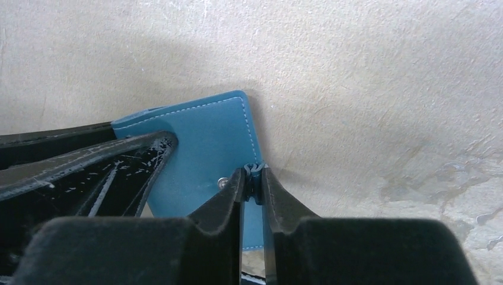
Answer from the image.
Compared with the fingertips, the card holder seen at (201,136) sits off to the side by 1.2 in to the left.
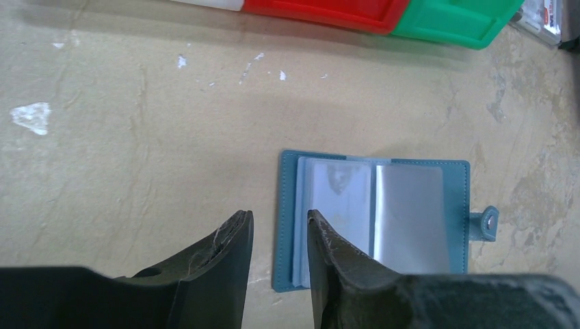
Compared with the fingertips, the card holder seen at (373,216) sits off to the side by 2.8 in to the right.
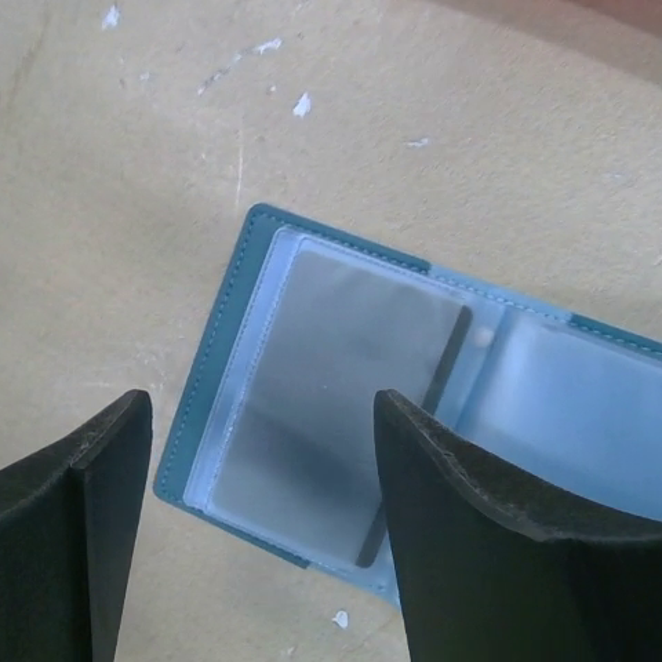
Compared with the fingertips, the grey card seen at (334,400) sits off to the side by 0.9 in to the right.
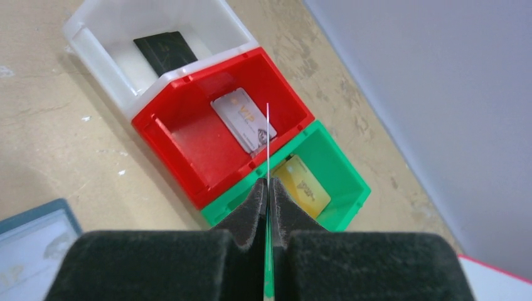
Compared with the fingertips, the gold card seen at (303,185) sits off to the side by 1.9 in to the right.
